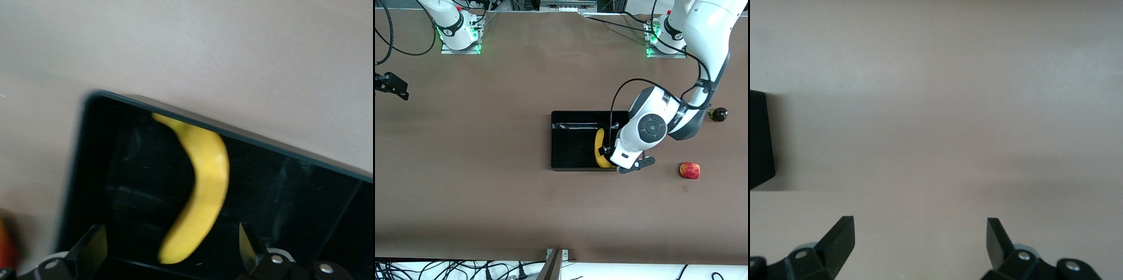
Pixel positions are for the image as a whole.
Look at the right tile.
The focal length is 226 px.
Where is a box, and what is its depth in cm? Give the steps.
Pixel: (760, 140)
Opposite edges: (762, 92), (762, 183)
Size in pixels = 183 - 92 = 91 px
Real size: about 22.2 cm
Distance from the camera = focal length * real size / size in pixels = 226 * 22.2 / 91 = 55.1 cm
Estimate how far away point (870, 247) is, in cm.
62.3
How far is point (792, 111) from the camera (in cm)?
56.8
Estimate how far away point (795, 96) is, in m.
0.562
